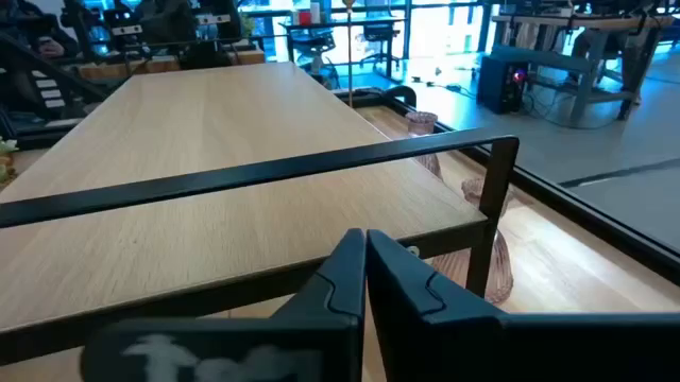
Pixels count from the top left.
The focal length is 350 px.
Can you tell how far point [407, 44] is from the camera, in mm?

The depth is 3815 mm.

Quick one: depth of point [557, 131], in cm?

The camera is 299.5 cm from point [557, 131].

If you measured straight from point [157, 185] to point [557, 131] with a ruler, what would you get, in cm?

Just about 354.6 cm.

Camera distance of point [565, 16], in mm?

Somewhere near 3264 mm.

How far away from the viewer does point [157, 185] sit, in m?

About 0.092 m from the camera.

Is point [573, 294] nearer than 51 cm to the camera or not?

yep

